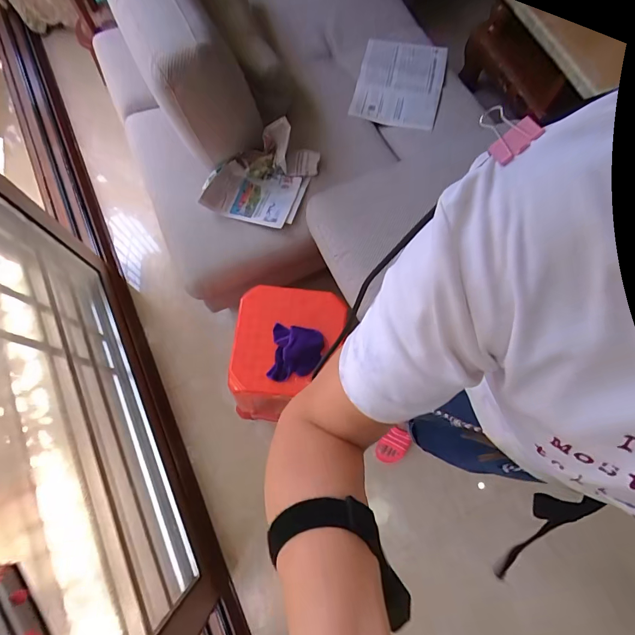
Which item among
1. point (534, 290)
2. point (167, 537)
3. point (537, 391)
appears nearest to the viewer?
point (534, 290)

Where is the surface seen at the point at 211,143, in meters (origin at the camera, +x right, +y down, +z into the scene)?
(-0.281, -0.464, 1.017)

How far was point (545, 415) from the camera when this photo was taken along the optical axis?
238 millimetres

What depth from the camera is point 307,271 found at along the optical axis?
123.7 centimetres

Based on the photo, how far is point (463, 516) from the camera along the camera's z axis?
3.933ft

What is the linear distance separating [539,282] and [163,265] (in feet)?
4.59

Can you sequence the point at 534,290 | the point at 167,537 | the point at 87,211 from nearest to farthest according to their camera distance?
the point at 534,290, the point at 167,537, the point at 87,211

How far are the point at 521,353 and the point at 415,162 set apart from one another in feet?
3.10

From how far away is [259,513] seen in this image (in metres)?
1.18

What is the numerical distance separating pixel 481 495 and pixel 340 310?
0.80 meters

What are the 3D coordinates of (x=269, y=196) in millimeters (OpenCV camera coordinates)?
(-135, -337, 1066)

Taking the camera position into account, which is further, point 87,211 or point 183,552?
point 87,211

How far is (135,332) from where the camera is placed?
1.38 meters

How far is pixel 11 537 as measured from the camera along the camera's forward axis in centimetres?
135.8

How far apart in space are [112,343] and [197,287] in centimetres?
40.8

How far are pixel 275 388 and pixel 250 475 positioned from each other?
0.47m

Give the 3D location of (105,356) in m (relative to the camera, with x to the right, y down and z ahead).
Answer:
(-0.659, 0.121, 1.184)

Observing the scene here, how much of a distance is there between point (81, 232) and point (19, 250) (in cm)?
60.8

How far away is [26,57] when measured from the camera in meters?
1.74

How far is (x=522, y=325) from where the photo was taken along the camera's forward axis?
213 millimetres

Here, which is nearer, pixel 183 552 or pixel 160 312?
pixel 183 552

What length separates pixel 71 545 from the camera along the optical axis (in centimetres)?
109.8

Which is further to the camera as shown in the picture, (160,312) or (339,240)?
(160,312)
